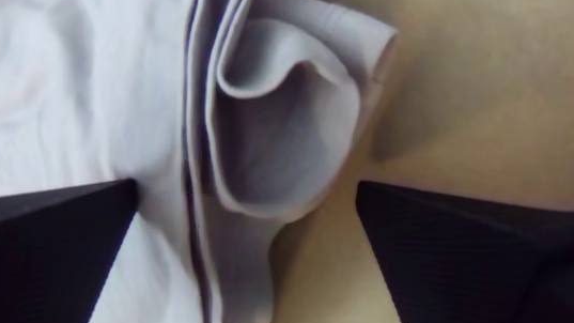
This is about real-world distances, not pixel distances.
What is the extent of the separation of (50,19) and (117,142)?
0.229 feet

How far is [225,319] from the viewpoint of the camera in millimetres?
106

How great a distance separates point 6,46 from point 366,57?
161 mm

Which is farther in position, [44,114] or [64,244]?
[44,114]

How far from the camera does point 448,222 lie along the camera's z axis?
0.069 metres

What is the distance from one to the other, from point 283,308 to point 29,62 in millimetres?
150

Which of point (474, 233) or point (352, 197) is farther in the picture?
point (352, 197)

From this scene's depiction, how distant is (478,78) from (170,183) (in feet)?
0.352

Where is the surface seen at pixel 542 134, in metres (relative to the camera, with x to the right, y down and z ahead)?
(0.093, -0.005, 0.109)

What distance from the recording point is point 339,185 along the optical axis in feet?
0.447

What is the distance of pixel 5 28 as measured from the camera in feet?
0.435

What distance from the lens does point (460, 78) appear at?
0.118 m

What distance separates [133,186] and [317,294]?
85mm

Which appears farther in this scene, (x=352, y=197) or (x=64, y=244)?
(x=352, y=197)

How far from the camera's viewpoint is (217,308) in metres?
0.103

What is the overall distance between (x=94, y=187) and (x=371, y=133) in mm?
93

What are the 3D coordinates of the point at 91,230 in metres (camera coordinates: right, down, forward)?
(-0.044, 0.018, 0.076)

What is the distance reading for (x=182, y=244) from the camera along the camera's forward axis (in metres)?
0.100

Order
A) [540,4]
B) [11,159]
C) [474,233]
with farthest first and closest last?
[11,159]
[540,4]
[474,233]

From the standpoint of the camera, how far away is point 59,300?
0.062 metres

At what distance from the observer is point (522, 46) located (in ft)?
0.356

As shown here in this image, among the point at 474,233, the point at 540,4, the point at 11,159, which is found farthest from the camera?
the point at 11,159

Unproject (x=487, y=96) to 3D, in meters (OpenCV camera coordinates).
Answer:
(0.072, -0.020, 0.115)
